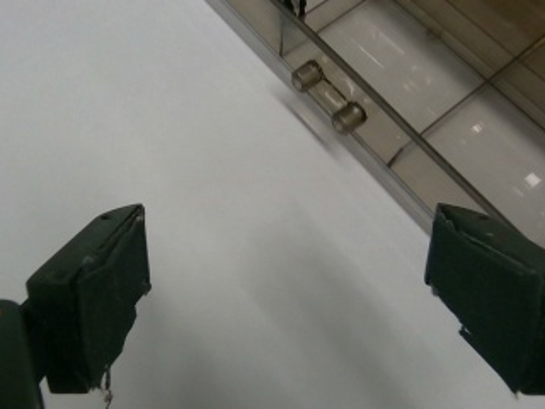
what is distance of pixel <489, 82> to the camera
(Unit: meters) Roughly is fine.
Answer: Approximately 0.18 m.
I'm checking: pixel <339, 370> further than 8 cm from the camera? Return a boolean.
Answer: True
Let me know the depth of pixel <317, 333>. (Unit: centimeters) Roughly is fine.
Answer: Approximately 14 cm.
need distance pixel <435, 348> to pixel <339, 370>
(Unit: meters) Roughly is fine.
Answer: Approximately 0.04 m.
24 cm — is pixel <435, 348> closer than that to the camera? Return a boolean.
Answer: True
